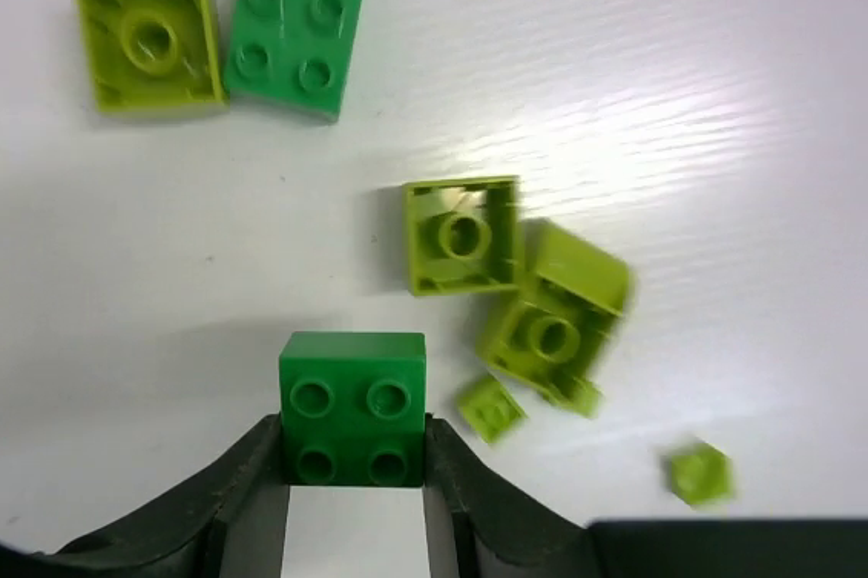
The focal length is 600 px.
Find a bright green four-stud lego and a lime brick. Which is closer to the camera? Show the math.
Bright green four-stud lego: at (353, 407), depth: about 12.8 cm
Lime brick: at (151, 48), depth: about 15.5 cm
Compare the depths: 12.8 < 15.5
Closer to the camera: bright green four-stud lego
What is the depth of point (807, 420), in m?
0.219
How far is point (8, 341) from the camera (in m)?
0.186
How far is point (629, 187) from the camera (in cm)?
19.3
